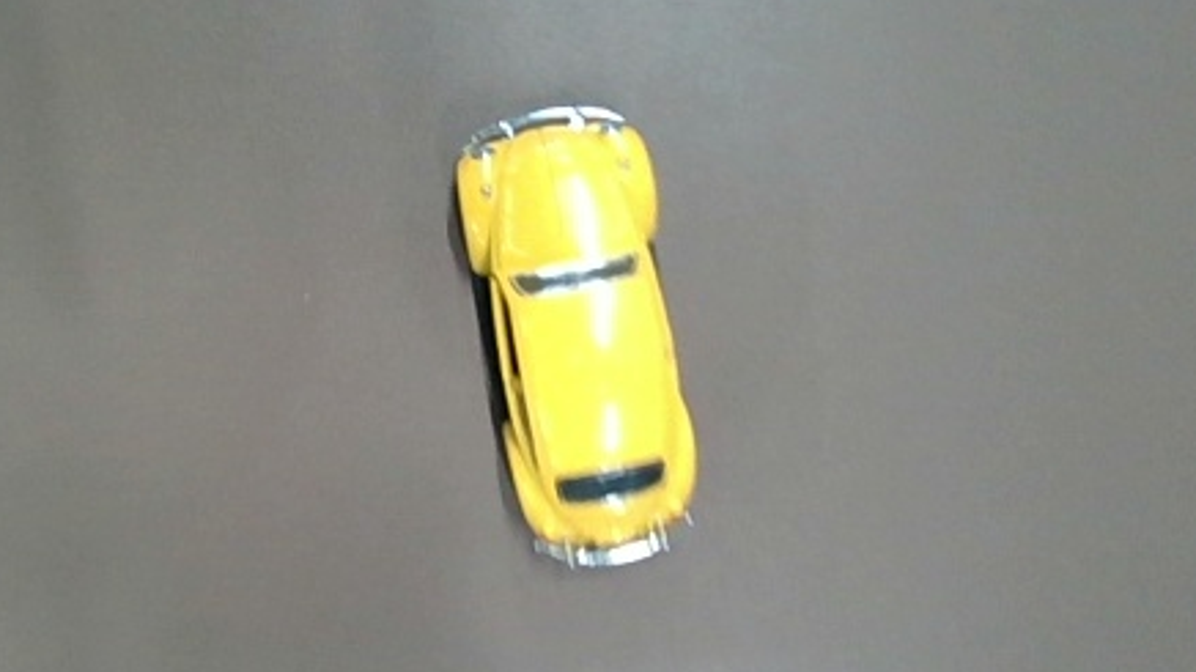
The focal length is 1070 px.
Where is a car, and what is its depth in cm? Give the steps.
Location: (560, 207)
Endpoints: (496, 350), (667, 323)
Size in the image = √((667 - 496)² + (350 - 323)²) = 173 px
True size ≈ 4.0 cm
Depth = focal length · true size / size in the image = 1070 · 4.0 / 173 = 24.7 cm
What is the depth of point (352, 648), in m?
0.286
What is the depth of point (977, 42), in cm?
26.5
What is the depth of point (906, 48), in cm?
26.6
